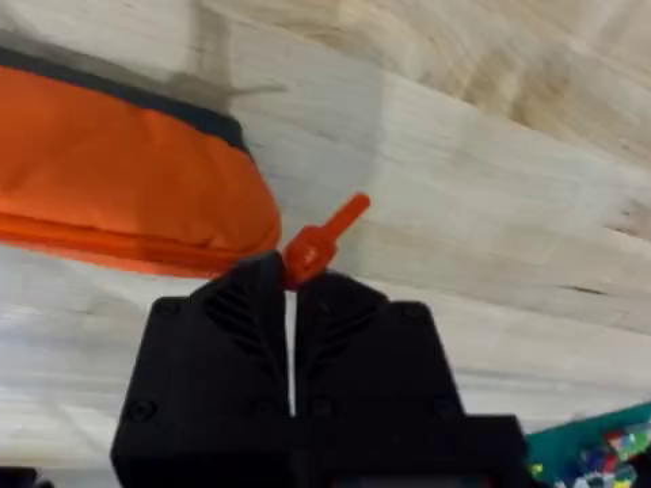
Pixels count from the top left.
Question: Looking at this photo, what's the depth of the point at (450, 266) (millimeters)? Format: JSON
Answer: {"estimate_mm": 367}

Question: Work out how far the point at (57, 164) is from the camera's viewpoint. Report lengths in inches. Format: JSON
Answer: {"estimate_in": 6.9}

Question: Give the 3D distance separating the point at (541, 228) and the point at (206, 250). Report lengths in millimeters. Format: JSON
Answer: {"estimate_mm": 256}

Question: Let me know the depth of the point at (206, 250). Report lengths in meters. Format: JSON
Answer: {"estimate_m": 0.209}

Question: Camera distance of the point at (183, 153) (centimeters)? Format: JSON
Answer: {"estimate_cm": 21.5}

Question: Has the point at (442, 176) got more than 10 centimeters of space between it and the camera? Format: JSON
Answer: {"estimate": true}

